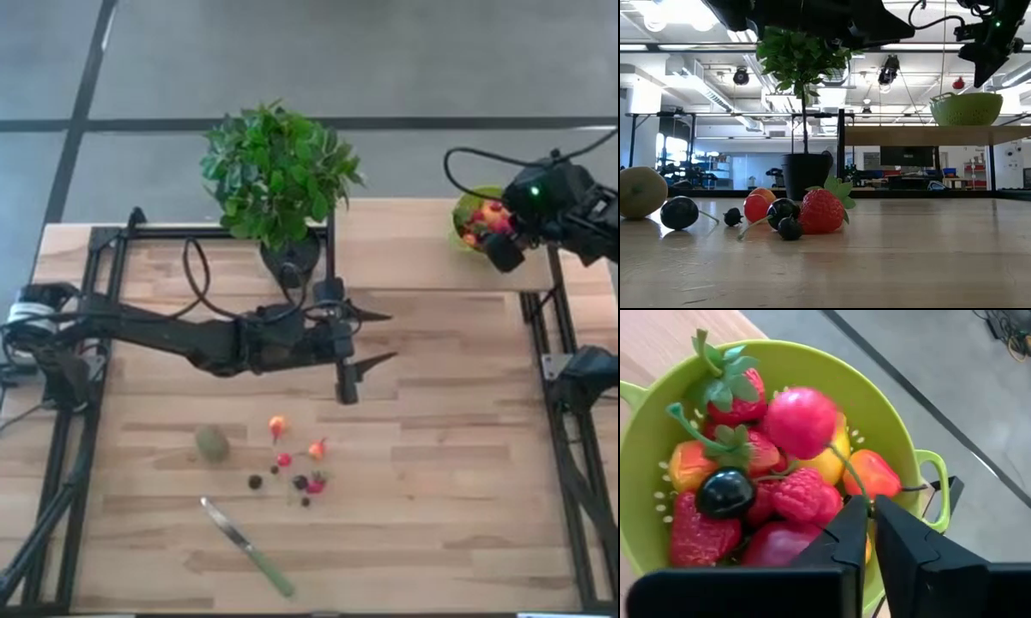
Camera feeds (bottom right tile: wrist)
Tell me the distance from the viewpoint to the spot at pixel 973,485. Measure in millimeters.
1662
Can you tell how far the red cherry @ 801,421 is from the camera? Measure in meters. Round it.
0.13
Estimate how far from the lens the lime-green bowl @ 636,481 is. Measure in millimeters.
125
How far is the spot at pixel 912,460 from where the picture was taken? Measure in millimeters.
166
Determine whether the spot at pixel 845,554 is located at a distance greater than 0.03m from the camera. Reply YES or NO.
YES
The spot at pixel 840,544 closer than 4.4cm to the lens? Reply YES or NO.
NO
